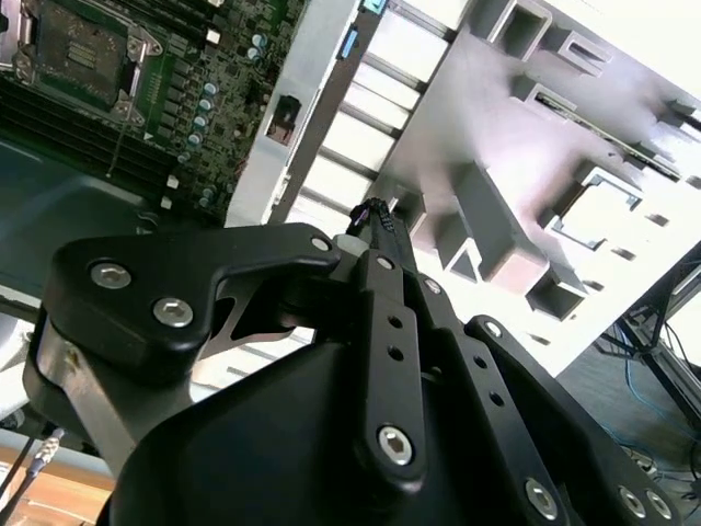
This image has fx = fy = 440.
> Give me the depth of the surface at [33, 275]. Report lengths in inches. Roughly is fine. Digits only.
10
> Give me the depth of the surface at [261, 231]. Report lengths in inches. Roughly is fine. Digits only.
4
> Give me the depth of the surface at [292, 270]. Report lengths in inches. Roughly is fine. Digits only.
4
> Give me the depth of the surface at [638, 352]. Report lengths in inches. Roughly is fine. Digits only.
43
